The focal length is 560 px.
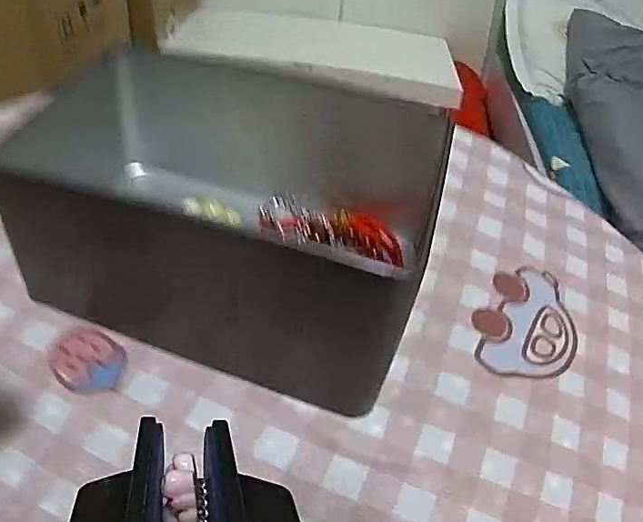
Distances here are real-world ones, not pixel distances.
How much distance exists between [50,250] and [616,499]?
22.1 centimetres

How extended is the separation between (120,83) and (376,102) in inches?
4.29

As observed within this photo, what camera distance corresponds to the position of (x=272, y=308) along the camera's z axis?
0.525 ft

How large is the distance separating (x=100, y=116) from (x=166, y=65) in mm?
36

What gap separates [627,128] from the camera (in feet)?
2.752

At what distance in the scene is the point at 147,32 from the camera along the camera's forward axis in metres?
1.049

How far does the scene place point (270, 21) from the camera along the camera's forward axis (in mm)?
1276

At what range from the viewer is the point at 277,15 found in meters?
1.308

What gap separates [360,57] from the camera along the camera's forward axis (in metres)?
1.153

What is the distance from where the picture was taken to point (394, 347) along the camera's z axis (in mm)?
164

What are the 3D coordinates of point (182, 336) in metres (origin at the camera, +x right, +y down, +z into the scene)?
(-0.046, 0.025, 0.182)

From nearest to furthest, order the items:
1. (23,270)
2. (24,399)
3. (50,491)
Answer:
(50,491) → (24,399) → (23,270)

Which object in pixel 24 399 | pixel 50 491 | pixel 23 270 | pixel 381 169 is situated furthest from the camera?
pixel 381 169

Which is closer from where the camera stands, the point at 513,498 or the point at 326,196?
the point at 513,498

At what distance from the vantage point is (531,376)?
8.14 inches

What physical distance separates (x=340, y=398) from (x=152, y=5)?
1056 mm

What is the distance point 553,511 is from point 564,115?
38.48 inches

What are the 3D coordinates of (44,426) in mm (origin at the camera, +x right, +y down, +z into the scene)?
(-89, 54, 163)

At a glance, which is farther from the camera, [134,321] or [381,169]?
[381,169]

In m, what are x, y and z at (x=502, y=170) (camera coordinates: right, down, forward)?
(0.104, -0.051, 0.304)

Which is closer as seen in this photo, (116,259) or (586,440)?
(116,259)

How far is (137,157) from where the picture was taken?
259 millimetres

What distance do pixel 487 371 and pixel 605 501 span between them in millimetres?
68
